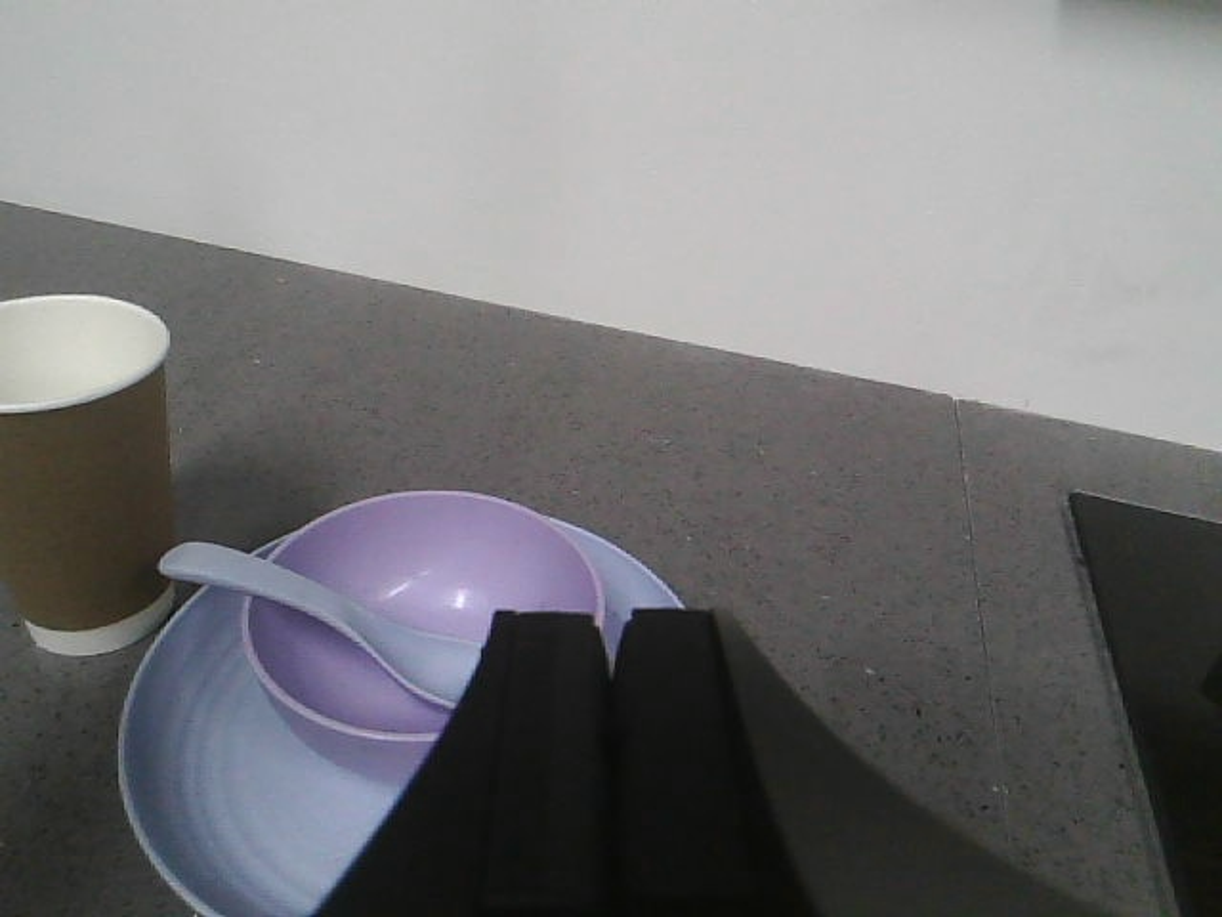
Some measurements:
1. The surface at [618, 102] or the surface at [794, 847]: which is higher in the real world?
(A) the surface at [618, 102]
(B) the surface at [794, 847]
B
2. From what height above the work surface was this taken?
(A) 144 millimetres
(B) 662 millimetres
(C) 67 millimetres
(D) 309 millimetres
D
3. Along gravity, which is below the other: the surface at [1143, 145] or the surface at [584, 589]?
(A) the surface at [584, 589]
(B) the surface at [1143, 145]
A
